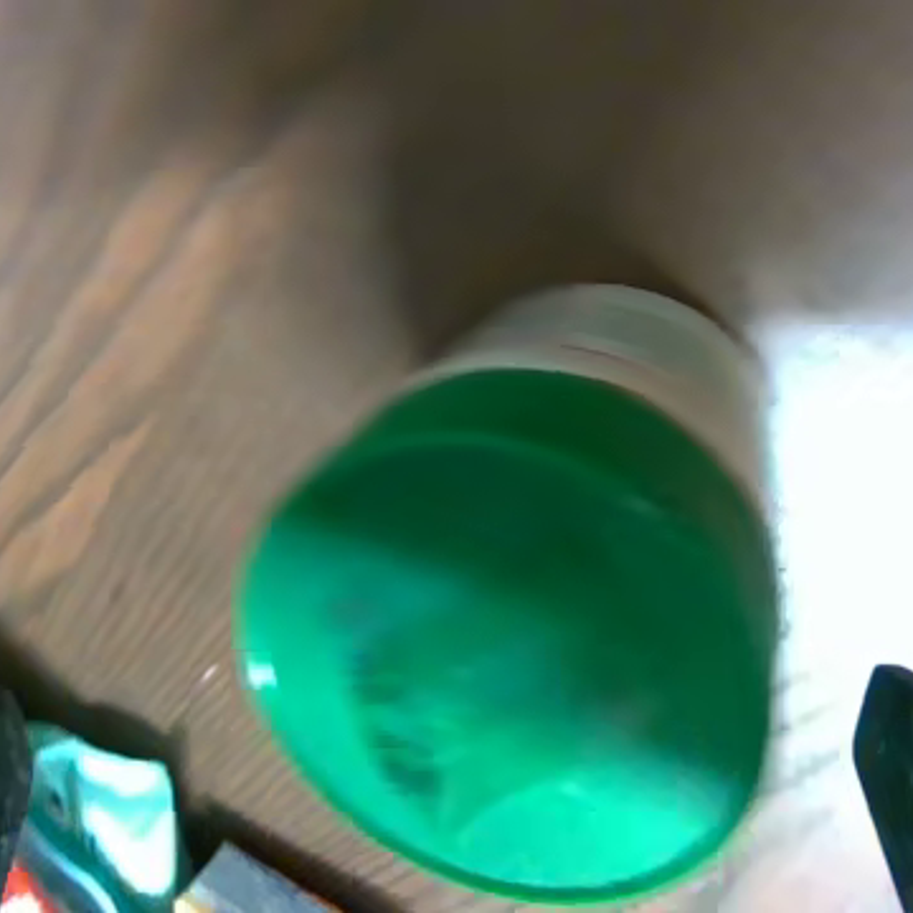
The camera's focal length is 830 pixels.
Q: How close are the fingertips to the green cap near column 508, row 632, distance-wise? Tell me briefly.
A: roughly 0.8 in
